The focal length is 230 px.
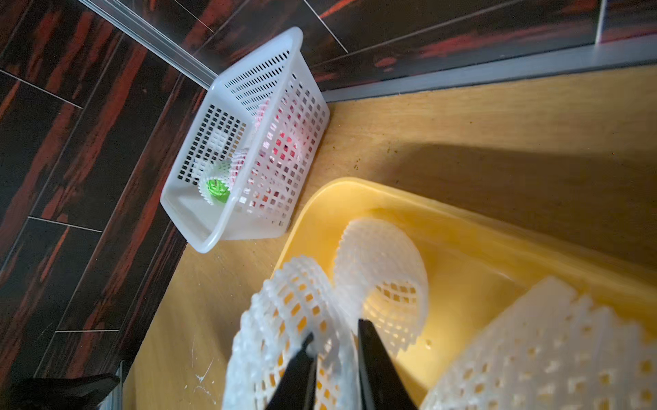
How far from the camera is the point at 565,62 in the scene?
18.4 centimetres

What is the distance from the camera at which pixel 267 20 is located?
304 mm

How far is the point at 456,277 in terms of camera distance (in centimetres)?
16.8

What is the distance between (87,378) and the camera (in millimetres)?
228

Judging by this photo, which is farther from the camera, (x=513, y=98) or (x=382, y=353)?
(x=513, y=98)

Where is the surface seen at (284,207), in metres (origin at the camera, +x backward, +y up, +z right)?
(-0.304, -0.006, -0.064)

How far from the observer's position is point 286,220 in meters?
0.314

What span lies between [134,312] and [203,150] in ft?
1.562

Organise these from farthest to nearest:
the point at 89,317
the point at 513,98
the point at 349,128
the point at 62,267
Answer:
1. the point at 89,317
2. the point at 62,267
3. the point at 349,128
4. the point at 513,98

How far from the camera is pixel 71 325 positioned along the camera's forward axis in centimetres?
53.9

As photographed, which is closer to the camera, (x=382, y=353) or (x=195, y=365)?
(x=382, y=353)

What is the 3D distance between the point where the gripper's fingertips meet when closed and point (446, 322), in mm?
110

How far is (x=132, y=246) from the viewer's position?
1.919 ft

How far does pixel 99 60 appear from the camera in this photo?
0.481 m

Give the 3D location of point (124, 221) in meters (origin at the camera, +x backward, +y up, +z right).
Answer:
(-0.564, -0.042, -0.513)

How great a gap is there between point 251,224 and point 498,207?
0.783ft

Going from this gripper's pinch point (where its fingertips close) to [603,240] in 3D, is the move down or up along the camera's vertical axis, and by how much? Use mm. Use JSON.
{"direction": "up", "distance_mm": 31}

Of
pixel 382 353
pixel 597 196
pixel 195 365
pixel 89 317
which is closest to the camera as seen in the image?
pixel 382 353

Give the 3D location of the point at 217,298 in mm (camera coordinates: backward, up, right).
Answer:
(-398, -155, -200)

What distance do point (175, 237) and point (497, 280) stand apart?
0.741 m

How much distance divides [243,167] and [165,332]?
48.0 centimetres

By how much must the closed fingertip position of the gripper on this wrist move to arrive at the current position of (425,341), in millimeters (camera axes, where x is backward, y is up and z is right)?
(-74, -44, 68)

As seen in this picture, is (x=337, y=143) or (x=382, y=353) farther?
(x=337, y=143)

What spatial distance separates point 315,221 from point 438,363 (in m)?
0.141

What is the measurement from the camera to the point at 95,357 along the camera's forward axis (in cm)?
58.2

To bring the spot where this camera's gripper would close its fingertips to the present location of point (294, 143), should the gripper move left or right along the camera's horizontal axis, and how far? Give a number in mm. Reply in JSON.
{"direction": "left", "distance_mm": 49}

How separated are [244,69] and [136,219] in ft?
1.531
